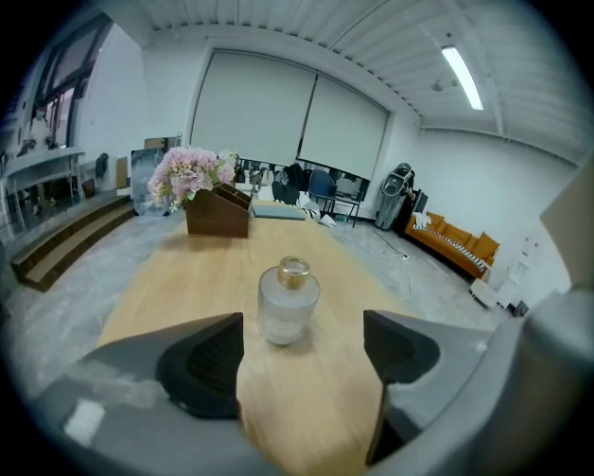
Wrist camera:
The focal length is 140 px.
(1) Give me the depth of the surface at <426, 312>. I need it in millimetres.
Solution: 783
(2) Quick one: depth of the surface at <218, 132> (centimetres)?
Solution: 159.8
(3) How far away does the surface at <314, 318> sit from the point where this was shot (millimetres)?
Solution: 186
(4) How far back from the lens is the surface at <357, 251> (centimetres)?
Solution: 147.1
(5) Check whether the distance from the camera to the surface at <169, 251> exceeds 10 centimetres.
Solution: Yes.
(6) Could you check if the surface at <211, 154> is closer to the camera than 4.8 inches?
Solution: No.
